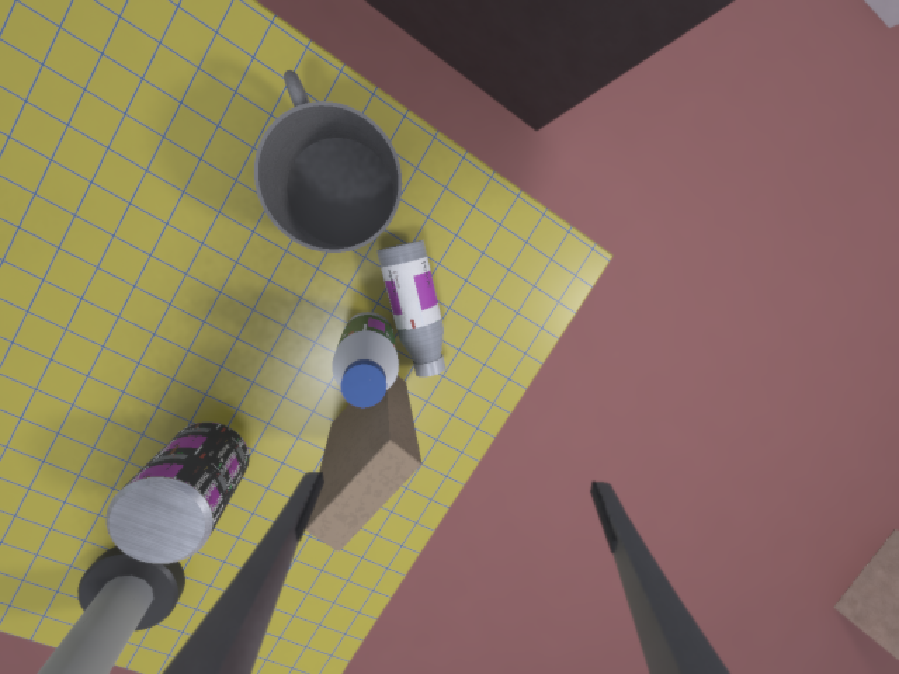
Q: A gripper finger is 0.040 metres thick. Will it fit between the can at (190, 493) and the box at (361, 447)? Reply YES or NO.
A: YES.
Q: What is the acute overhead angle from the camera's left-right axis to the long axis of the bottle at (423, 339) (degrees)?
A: 77 deg.
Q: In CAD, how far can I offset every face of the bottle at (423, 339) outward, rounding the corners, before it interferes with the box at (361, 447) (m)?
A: 0.016 metres.
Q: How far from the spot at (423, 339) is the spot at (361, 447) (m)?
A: 0.122 metres.
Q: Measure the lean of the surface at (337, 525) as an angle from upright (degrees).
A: 90 deg.
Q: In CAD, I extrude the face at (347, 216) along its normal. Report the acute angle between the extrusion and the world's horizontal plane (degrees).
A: 90 deg.
